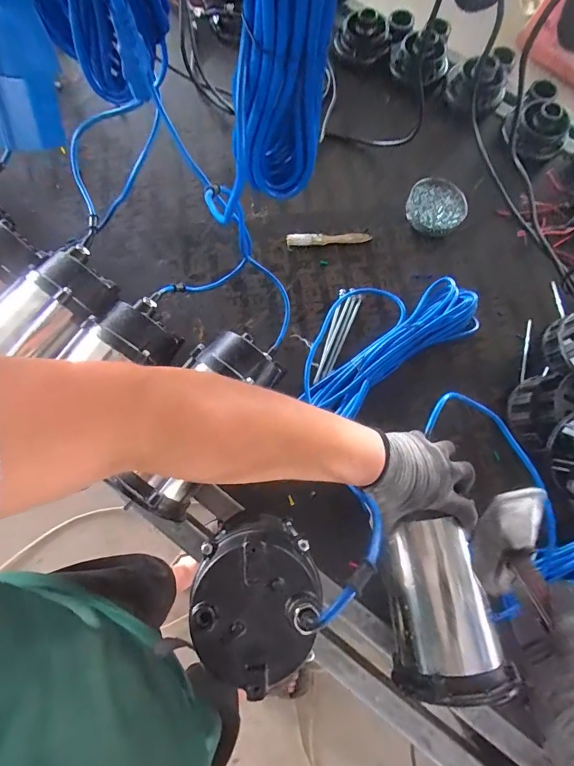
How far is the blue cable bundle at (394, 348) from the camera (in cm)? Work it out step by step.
Opposite edges: (300, 399), (458, 286)
Real size across the line of sight: about 32.1 cm
Size in the image = sqrt((458 - 300)^2 + (399 - 286)^2) = 194 px
Focal length: about 390 px
Distance = focal length * real size / size in the image = 390 * 32.1 / 194 = 64.5 cm
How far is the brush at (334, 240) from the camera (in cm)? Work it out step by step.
Opposite edges: (285, 241), (372, 237)
Real size across the line of sight: about 15.9 cm
Size in the image = sqrt((372 - 285)^2 + (241 - 237)^2) = 87 px
Distance = focal length * real size / size in the image = 390 * 15.9 / 87 = 71.3 cm
